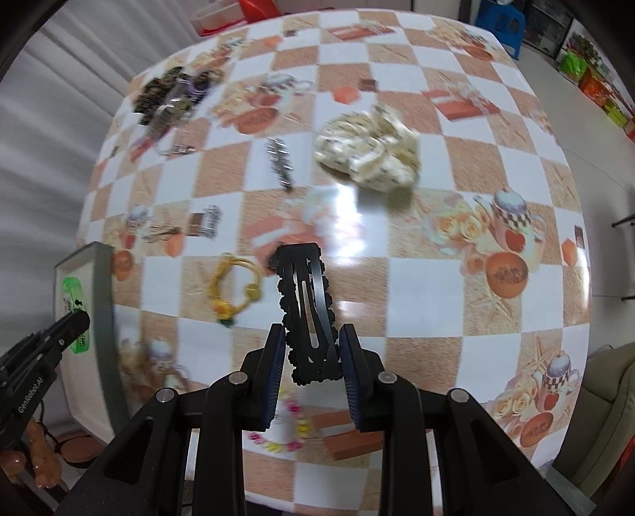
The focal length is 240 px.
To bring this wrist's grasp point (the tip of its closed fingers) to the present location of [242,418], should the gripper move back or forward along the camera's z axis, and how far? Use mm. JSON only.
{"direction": "back", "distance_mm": 67}

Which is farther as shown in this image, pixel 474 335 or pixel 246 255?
pixel 246 255

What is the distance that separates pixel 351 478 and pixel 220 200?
299 millimetres

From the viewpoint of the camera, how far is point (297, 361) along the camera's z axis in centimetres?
12.0

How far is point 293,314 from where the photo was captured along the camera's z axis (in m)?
0.13

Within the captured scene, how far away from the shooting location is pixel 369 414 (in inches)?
2.46

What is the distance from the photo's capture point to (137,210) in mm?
258

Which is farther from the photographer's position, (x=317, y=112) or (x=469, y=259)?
(x=317, y=112)

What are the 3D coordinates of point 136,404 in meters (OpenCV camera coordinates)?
(-0.226, 0.172, 0.220)

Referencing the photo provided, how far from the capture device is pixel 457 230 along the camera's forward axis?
18.0 centimetres

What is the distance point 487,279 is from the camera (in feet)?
0.55

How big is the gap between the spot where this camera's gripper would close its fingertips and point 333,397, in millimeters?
87

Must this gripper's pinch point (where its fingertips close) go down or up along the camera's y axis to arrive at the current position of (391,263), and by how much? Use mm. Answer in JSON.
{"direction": "up", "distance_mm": 43}

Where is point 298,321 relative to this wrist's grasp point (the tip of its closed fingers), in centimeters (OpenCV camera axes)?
(-0.7, -1.0, -0.5)

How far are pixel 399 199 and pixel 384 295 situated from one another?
8.3 centimetres

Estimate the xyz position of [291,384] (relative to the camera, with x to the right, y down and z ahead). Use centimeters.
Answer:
(-1.6, 9.5, 18.9)

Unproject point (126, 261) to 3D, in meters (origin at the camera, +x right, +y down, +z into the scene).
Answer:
(-0.239, -0.012, 0.250)

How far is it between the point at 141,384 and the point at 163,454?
266 millimetres

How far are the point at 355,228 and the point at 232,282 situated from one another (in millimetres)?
118

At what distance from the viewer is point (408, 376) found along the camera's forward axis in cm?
17.2

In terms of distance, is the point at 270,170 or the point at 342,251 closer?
the point at 342,251

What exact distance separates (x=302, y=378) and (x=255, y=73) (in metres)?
0.36

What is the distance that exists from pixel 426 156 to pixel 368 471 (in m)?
0.29

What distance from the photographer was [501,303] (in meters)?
0.16

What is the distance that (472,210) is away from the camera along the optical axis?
179mm
